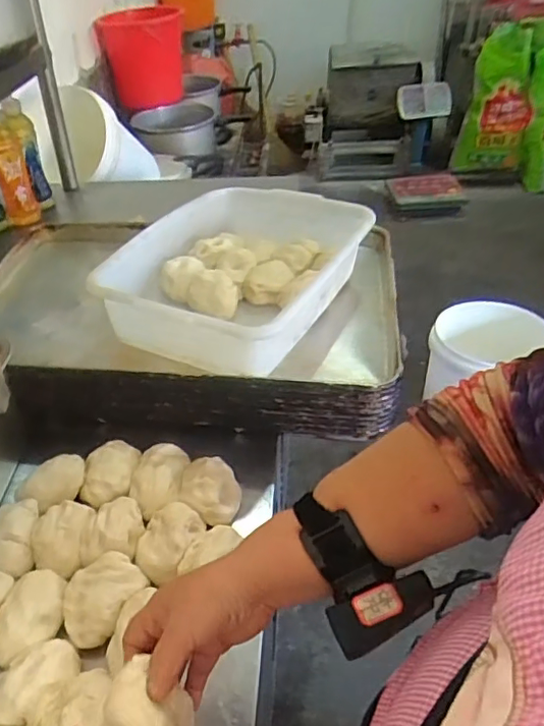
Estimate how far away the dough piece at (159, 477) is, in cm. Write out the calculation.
Endpoints: (174, 444), (145, 521)
Physical size ≈ 9.4 cm
Size in pixels = √((174 - 145)² + (521 - 444)²) = 82 px
Focal length ≈ 580 px
Depth = focal length × physical size / size in pixels = 580 × 9.4 / 82 = 66.5 cm
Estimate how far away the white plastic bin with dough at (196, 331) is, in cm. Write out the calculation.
Endpoints: (87, 279), (349, 279)
Physical size ≈ 35.3 cm
Size in pixels = 349 - 87 = 262 px
Depth = focal length × physical size / size in pixels = 580 × 35.3 / 262 = 78.1 cm
